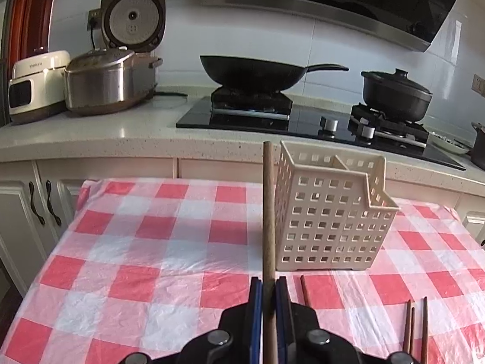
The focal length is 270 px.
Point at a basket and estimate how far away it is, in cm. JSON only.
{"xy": [336, 211], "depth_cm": 29.9}
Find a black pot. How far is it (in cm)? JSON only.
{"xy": [394, 94], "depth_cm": 65.8}
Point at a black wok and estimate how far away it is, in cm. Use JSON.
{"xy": [237, 73], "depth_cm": 59.5}
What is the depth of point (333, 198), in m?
0.289
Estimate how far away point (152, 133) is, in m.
0.478
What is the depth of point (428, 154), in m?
0.658
